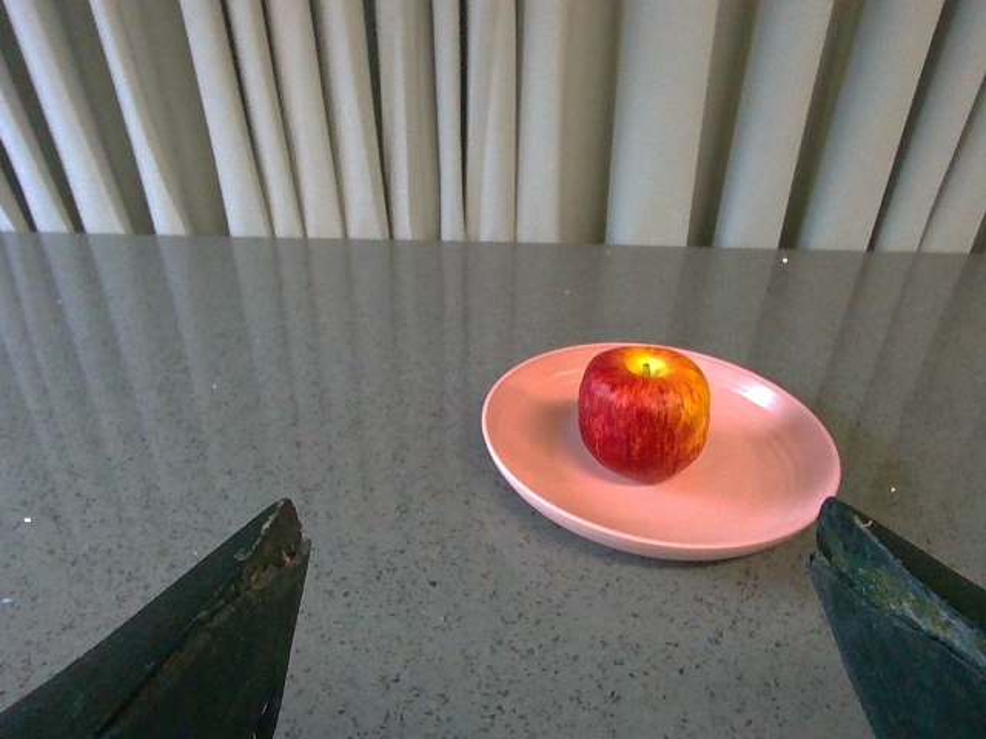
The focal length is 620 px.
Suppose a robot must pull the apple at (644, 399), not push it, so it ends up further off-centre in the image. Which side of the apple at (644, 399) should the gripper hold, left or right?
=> Right.
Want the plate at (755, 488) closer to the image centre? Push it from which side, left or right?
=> Right.
